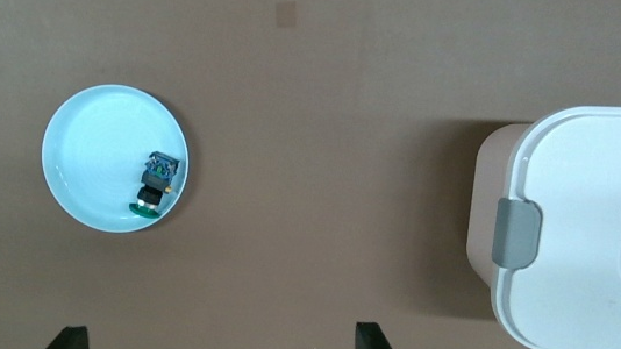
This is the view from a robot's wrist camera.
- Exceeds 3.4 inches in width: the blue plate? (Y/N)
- Y
